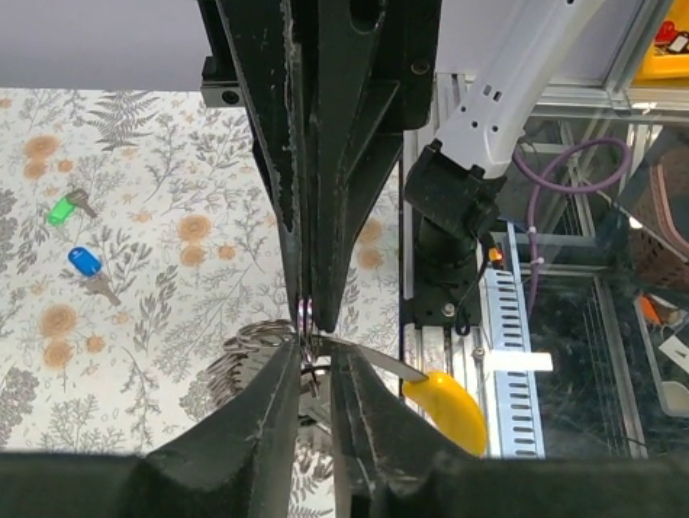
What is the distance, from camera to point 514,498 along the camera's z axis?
1.24 inches

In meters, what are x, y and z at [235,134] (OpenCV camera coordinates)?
(-0.146, -0.167, 0.760)

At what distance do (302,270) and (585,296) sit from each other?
21.66 inches

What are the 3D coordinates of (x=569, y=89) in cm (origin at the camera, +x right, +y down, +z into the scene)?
(31.9, -24.0, 82.0)

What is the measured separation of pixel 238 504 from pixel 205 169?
2.330ft

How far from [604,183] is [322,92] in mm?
647

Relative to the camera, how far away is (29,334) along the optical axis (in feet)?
1.92

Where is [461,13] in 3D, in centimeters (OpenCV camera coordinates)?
(15.7, -32.8, 77.4)

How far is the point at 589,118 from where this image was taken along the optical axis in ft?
2.62

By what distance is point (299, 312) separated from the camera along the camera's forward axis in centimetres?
14.9

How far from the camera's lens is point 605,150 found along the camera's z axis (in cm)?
75.7

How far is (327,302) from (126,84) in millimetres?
835

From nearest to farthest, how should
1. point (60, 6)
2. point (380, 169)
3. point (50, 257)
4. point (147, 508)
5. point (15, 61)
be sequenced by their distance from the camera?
point (147, 508)
point (380, 169)
point (50, 257)
point (60, 6)
point (15, 61)

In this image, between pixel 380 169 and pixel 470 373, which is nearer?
pixel 380 169

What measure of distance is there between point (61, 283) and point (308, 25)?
580 mm

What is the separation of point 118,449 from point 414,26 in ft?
1.60

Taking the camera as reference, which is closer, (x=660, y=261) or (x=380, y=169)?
(x=380, y=169)

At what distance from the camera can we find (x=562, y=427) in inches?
21.12

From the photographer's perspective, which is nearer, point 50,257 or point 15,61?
point 50,257

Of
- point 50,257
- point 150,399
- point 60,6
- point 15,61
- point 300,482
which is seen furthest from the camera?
point 15,61

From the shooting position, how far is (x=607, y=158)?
2.453ft

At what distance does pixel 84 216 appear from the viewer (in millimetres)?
677

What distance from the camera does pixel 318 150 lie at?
0.467 ft
